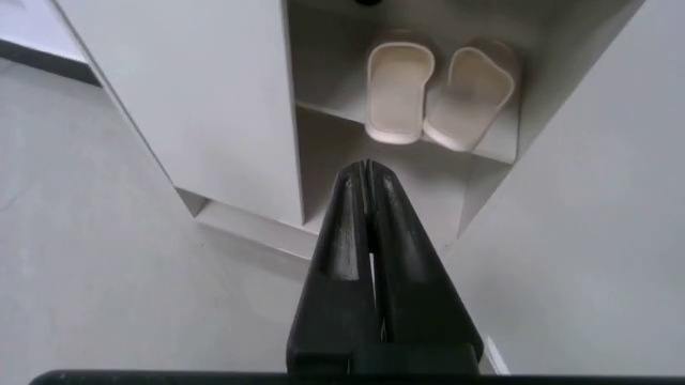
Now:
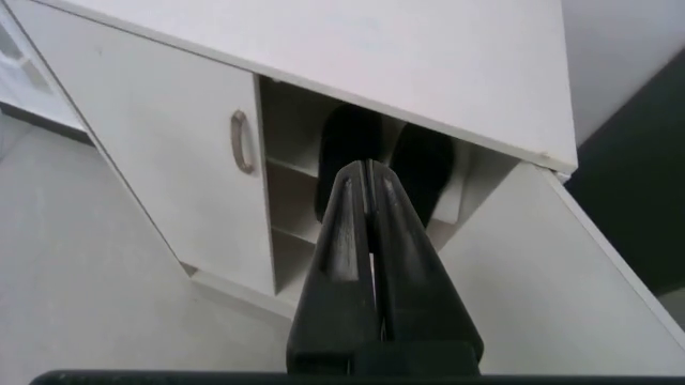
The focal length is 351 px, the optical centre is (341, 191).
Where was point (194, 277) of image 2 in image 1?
[199, 217]
